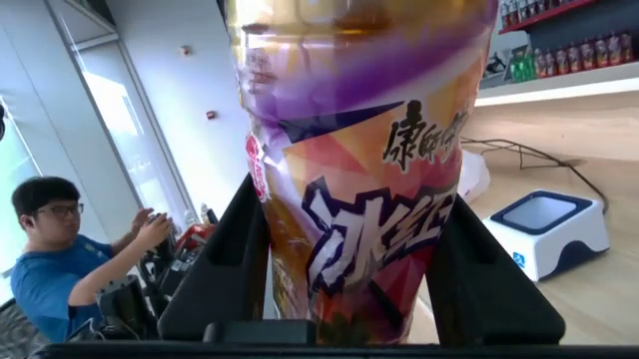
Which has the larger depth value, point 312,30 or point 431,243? point 431,243
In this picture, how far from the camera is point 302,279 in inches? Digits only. 3.6
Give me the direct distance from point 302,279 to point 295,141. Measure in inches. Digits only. 1.6
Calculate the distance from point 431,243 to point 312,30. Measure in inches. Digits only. 2.4
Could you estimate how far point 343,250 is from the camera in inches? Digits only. 3.1
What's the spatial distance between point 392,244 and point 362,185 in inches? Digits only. 0.8
